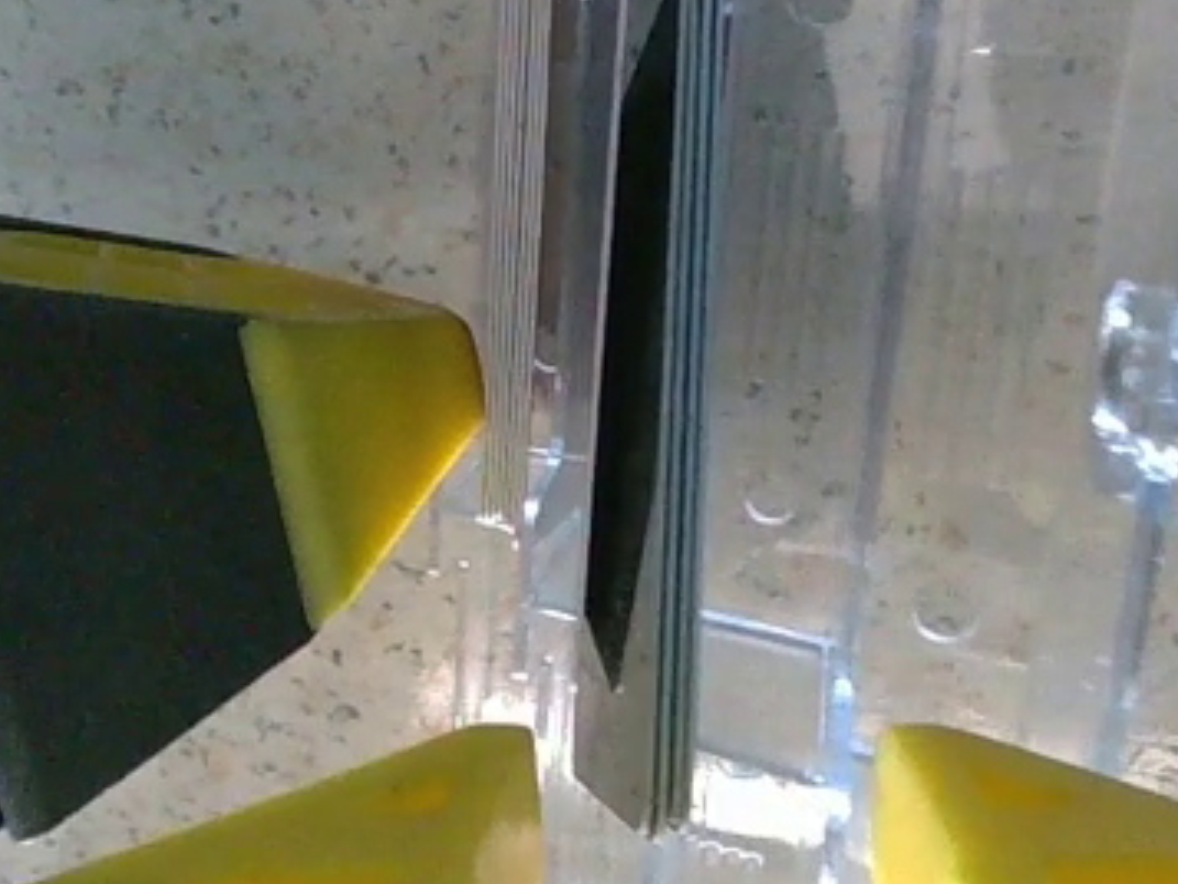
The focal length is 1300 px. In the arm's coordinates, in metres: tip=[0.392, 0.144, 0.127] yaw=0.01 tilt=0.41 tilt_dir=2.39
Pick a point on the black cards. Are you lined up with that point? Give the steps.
Black cards: pixel (654, 427)
Spot straight below the gripper: (922, 400)
Gap right in the image: about -0.015 m
Gap up in the image: about 0.017 m (as if seen from straight overhead; perspective puts the point's pixel below the landing spot)
Image right, in the arm's axes = (cos(yaw), sin(yaw)) = (cos(0.01), sin(0.01)) = (1.000, 0.010)
Image up, in the arm's axes = (-sin(yaw), cos(yaw)) = (-0.010, 1.000)
Move = gap right * image right + gap up * image up = -0.015 * (1.000, 0.010) + 0.017 * (-0.010, 1.000) = (-0.015, 0.017) m
Target = tip + move = (0.392, 0.144) + (-0.015, 0.017) = (0.377, 0.161) m
Length of the move = sqrt((-0.015)^2 + 0.017^2) = 0.023 m
Lined up (within 0.02 m)? 0.023 >= 0.02, so no
